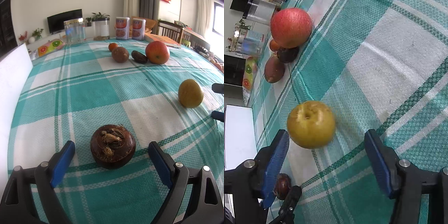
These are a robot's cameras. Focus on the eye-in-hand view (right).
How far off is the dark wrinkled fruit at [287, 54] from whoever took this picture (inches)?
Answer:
The depth is 10.5 in.
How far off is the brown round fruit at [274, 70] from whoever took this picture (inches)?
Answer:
The depth is 11.2 in.
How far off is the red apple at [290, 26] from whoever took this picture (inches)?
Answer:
The depth is 8.2 in.
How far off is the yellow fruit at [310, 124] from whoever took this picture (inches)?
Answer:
The depth is 5.5 in.
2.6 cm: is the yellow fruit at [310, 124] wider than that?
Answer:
Yes
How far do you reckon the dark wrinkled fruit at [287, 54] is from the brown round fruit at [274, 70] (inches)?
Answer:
Around 1.7 in, point to point.
